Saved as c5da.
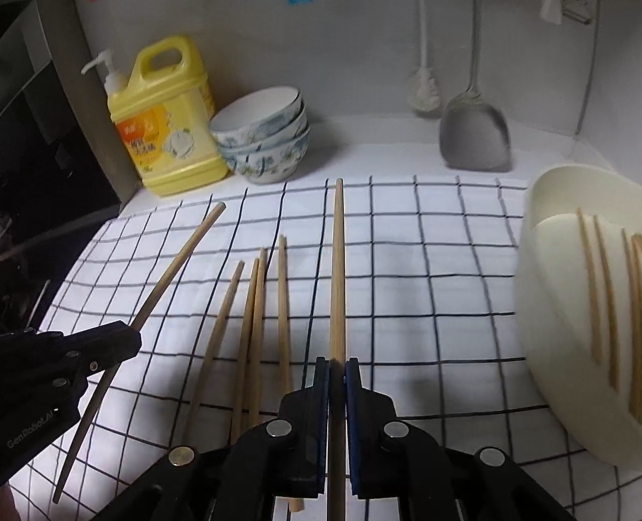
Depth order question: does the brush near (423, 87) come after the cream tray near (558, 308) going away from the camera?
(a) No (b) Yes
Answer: b
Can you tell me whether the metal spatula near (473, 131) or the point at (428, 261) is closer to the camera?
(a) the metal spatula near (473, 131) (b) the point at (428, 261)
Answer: b
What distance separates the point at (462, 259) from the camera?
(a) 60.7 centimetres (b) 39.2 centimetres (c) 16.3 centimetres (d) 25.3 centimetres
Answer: d
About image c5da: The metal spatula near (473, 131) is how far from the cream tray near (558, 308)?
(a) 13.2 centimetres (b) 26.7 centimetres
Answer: b
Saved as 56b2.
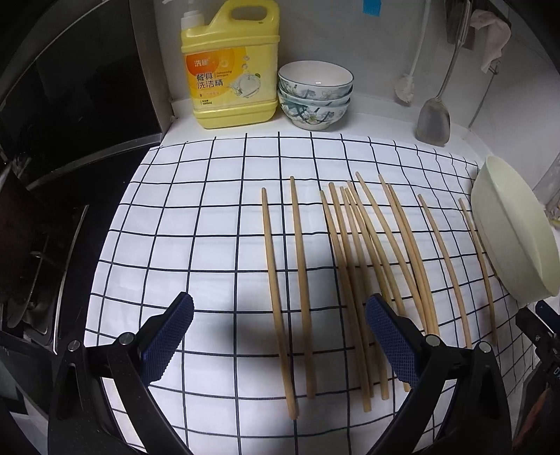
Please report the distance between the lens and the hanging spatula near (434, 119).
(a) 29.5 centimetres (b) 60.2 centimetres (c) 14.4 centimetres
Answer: a
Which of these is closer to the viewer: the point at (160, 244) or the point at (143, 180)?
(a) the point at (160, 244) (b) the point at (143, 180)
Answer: a
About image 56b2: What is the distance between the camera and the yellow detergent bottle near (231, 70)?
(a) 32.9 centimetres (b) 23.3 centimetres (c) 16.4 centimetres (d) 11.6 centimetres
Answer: b
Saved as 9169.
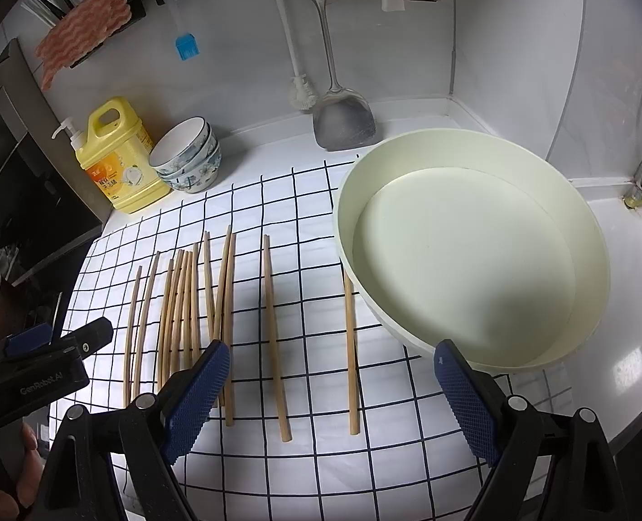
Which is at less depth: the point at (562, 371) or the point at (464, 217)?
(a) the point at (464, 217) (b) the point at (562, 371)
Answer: b
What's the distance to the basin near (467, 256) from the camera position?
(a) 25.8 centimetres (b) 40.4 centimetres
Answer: a
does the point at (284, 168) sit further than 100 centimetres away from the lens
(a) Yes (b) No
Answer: b
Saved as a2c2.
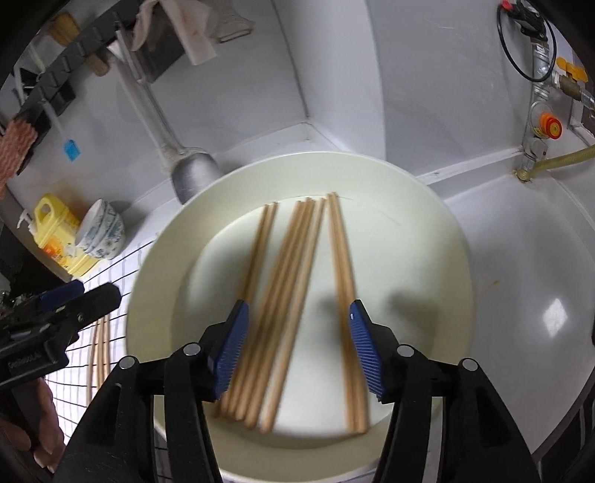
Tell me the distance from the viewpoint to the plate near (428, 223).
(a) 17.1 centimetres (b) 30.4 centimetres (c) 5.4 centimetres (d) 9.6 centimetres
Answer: a
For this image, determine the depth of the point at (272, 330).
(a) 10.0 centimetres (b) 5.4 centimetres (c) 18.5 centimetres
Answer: c
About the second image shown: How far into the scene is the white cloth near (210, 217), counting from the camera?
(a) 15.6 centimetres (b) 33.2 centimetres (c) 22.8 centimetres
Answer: c
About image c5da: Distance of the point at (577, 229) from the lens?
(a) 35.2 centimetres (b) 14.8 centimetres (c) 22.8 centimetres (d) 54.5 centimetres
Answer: c
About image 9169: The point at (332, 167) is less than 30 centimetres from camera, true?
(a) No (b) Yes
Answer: a
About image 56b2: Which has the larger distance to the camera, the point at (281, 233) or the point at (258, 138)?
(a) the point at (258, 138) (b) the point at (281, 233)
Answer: a
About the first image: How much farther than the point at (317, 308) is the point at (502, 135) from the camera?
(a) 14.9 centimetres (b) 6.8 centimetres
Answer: b
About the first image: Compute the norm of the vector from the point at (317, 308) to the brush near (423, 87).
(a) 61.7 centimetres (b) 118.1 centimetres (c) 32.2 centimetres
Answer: c
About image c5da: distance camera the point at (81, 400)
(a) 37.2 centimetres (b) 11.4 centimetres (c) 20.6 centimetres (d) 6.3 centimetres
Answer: c
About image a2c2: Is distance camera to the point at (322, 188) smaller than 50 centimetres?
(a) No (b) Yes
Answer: b
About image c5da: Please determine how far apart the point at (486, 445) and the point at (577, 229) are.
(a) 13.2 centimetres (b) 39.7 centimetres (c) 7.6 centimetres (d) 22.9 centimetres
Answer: d
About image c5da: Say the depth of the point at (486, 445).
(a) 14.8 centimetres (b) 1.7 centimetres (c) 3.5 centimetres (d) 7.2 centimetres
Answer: a
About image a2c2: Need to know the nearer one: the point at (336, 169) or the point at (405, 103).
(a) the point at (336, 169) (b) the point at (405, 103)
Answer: b
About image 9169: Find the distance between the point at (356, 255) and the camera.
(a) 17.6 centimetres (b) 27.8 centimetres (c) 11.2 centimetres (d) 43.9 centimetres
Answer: b
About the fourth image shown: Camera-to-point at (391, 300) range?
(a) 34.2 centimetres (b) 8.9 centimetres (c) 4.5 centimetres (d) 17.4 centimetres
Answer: d
